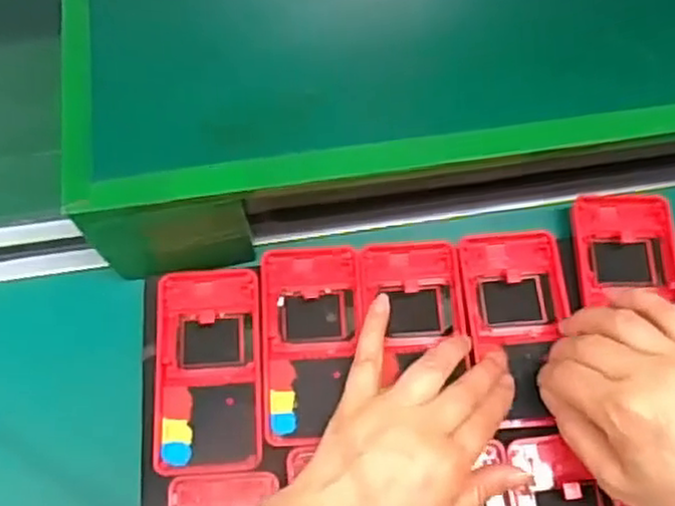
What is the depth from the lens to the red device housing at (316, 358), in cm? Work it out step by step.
Opposite edges: (309, 248), (313, 443)
True size parallel to the image plane ≈ 12.0 cm
Apparent size = √((313 − 309)² + (443 − 248)²) = 195 px
Focal length ≈ 720 px
Depth = focal length × true size ÷ apparent size = 720 × 12.0 ÷ 195 = 44.3 cm
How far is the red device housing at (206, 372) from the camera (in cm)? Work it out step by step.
Opposite edges: (204, 271), (208, 473)
True size parallel to the image plane ≈ 12.2 cm
Apparent size = √((208 − 204)² + (473 − 271)²) = 202 px
Depth = focal length × true size ÷ apparent size = 720 × 12.2 ÷ 202 = 43.5 cm
